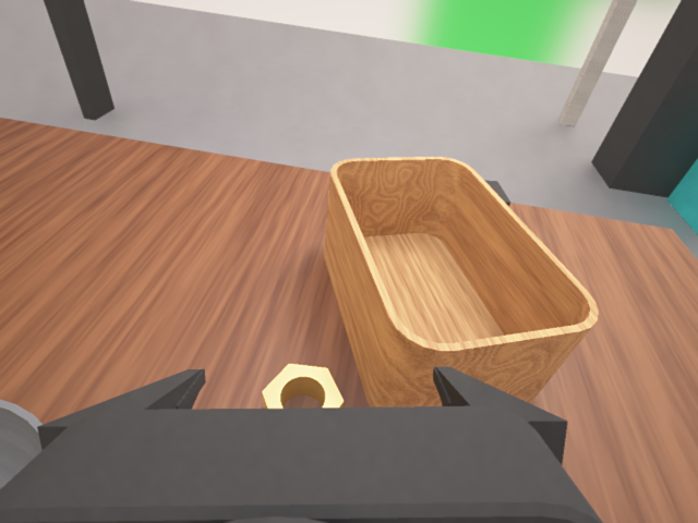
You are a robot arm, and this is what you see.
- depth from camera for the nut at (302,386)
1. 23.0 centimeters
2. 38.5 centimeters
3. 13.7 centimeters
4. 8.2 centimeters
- 1
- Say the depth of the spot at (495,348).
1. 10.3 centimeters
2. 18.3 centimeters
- 2
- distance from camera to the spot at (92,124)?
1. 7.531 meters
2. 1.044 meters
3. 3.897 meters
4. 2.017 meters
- 4
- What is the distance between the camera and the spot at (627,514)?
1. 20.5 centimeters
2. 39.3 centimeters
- 1
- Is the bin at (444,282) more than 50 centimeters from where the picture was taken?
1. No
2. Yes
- 1
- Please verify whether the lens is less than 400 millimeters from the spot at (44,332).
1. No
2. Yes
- 2
